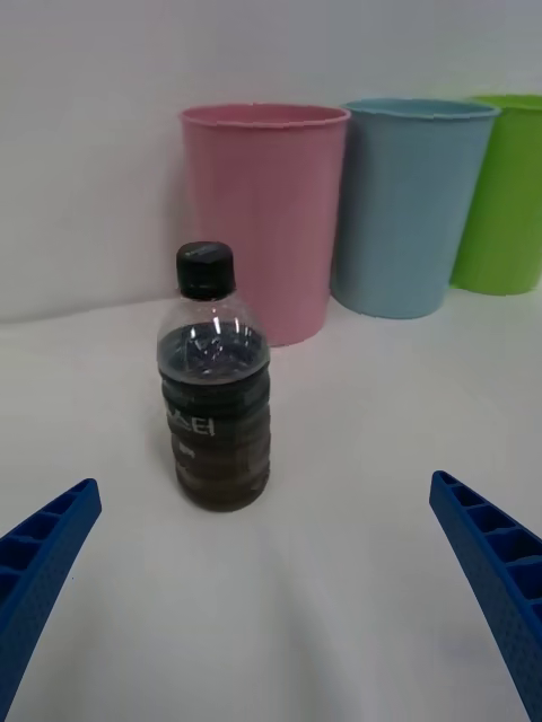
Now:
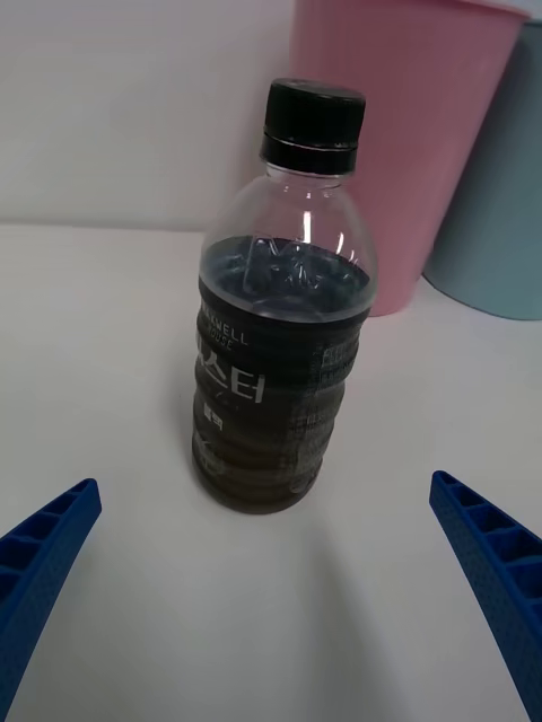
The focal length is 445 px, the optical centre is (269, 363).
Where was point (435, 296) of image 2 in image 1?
[344, 312]
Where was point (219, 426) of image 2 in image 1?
[192, 456]
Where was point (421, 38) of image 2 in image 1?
[276, 151]
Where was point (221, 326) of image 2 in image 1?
[178, 393]
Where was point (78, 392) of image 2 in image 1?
[82, 454]
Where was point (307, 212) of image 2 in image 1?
[215, 318]
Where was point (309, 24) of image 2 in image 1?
[196, 148]
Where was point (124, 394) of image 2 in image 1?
[117, 448]
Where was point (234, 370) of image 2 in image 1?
[193, 418]
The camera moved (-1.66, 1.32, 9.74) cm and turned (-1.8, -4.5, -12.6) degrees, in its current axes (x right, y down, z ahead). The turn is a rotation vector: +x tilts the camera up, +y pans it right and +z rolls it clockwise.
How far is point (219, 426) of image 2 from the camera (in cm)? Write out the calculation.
In image 1: (192, 456)
Lens distortion: small
With the camera's turn undone = (192, 456) rotated by (1.8, 4.5, 12.6) degrees = (211, 426)
Disparity in x = 211 − 219 = -8 px, too small to triangulate
Depth ≈ 19.2 cm
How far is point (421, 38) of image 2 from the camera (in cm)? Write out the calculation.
In image 1: (276, 151)
Lens distortion: small
With the camera's turn undone = (276, 151) rotated by (1.8, 4.5, 12.6) degrees = (360, 142)
Disparity in y = 142 − 38 = 104 px
Pixels from centre = 142 − 363 = -221 px
Depth = (focal length × move down − pixels from centre × move ahead) ÷ disparity = (445 × 1.32 − (-221) × 9.74) ÷ 104 = (587.4 − (-2152.54)) ÷ 104 = 2739.94 ÷ 104 = 26.3 cm
